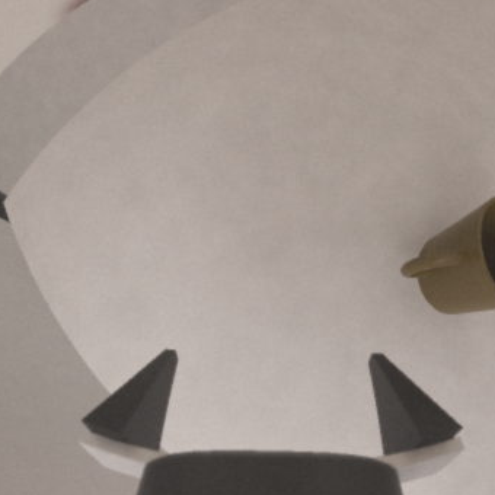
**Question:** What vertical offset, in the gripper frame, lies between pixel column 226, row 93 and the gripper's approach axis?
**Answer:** up 14.4 centimetres

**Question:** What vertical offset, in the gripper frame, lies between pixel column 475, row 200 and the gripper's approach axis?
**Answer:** up 4.2 centimetres

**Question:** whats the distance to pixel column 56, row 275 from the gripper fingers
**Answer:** 26.8 centimetres

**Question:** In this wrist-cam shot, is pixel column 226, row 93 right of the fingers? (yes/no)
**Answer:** no

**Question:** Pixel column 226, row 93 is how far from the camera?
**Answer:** 29.0 centimetres

